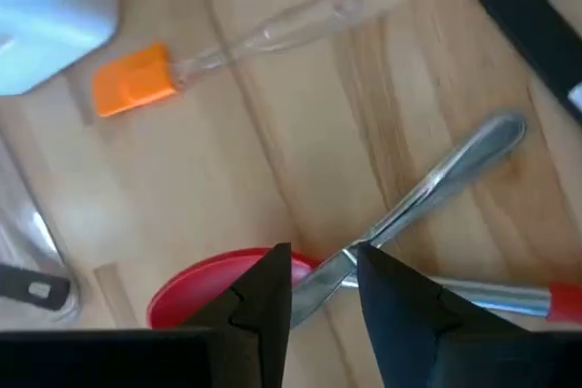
Input: Moving the black handle near (x=27, y=286) toward the shiny metal handle near (x=492, y=141): is that a move to the left or to the right in this view?
Output: right
Input: The black handle near (x=27, y=286) is fixed. To meet it, should the shiny metal handle near (x=492, y=141) go farther from the camera or closer to the camera? Reply with one of those two words.
Output: farther
Input: To place the black handle near (x=27, y=286) at the shiny metal handle near (x=492, y=141), would a person move it down or up in the picture?
Output: up
